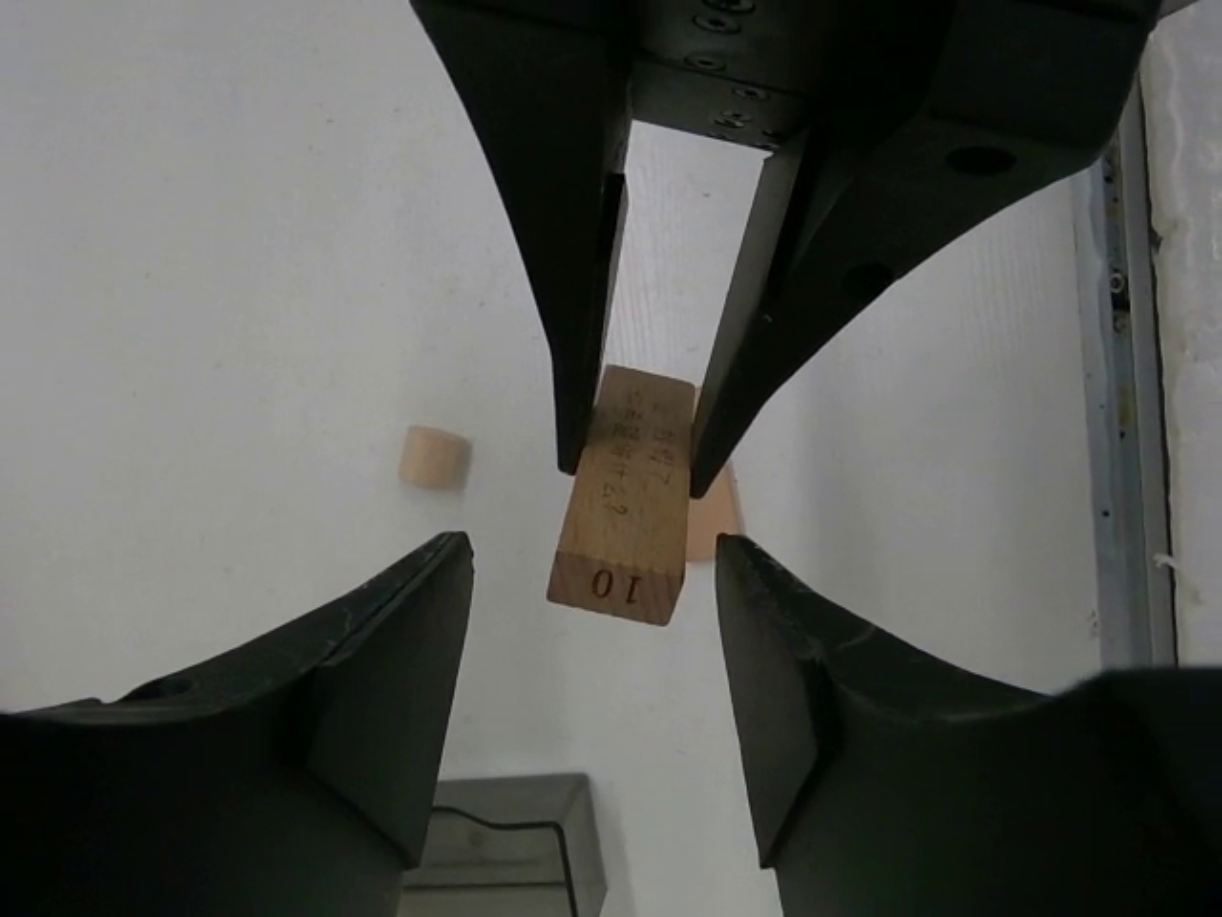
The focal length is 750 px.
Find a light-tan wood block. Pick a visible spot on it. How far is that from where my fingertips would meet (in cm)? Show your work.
Where the fingertips would meet: at (587, 550), depth ≈ 14.9 cm
Light-tan wood block: at (621, 553), depth ≈ 14.4 cm
Forward = object depth - fingertip depth = 14.4 - 14.9 = -0.5 cm
Right of the fingertips ≈ 0.7 cm
Down from the fingertips ≈ 0.0 cm
Straight-line distance = √(forward² + right² + down²) = √((-0.5)² + 0.7² + 0.0²) = 0.9 cm
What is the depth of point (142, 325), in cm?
47.1
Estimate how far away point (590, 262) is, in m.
0.121
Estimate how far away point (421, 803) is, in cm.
11.8
